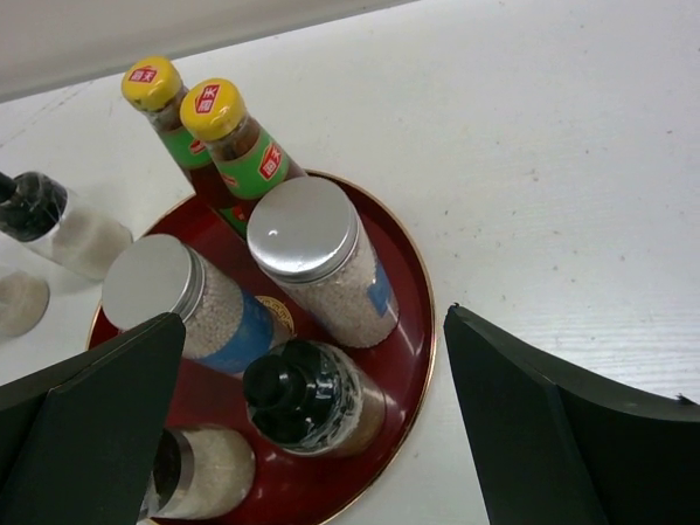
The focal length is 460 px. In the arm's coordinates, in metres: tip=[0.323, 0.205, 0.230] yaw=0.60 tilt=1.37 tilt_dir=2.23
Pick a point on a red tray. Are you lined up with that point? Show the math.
Red tray: pixel (298, 494)
Going straight down, the gripper lands at: (409, 415)
Error right in the image ≈ -0.084 m
Error up in the image ≈ -0.047 m
Image right, in the arm's axes = (cos(yaw), sin(yaw)) = (cos(0.60), sin(0.60)) = (0.825, 0.565)
Image up, in the arm's axes = (-sin(yaw), cos(yaw)) = (-0.565, 0.825)
Move = error right × image right + error up × image up = -0.084 × (0.825, 0.565) + (-0.047) × (-0.565, 0.825) = (-0.043, -0.086) m
Goal = tip + move = (0.323, 0.205) + (-0.043, -0.086) = (0.280, 0.119) m
Length of the move = √((-0.043)² + (-0.086)²) = 0.096 m
Lined up (within 0.02 m)? 0.096 ≥ 0.02, so no
